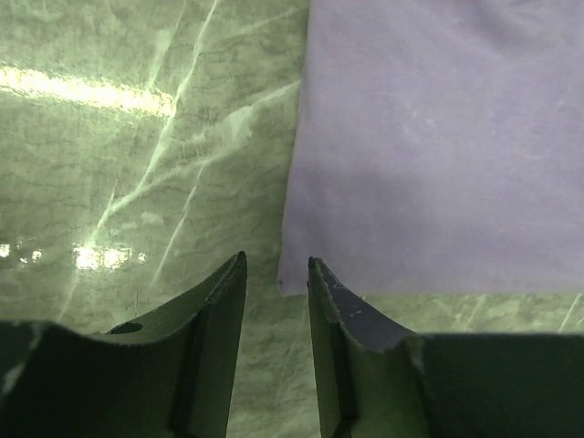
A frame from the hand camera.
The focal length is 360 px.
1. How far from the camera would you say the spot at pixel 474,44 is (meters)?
0.186 meters.
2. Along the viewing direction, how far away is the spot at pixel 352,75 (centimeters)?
16.9 centimeters.
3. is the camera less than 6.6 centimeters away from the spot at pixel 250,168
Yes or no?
No.
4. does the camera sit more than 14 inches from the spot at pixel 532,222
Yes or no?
No.
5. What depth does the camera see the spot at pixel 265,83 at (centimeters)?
15.8 centimeters.
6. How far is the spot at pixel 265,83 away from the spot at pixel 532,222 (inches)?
7.2 inches.
